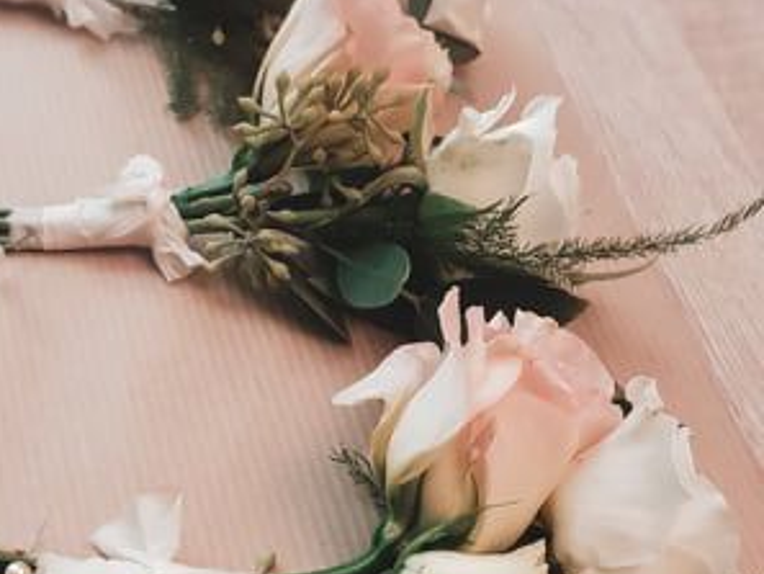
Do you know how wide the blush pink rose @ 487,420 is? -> That'd be about 44 millimeters.
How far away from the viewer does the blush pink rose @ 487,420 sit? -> Estimated at 444 millimeters.
